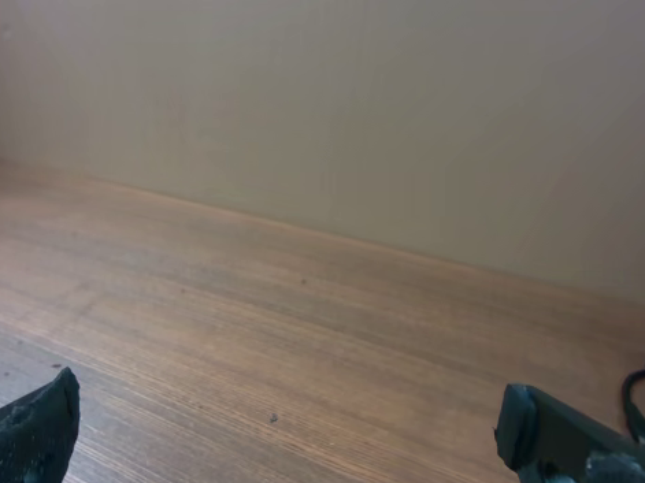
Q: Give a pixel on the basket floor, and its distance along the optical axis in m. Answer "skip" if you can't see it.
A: skip
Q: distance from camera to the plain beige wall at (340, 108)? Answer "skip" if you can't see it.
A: 0.604 metres
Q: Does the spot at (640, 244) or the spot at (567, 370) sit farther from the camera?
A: The spot at (640, 244)
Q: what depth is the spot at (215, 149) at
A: 0.691 metres
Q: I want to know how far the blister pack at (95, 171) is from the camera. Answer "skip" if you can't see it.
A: skip
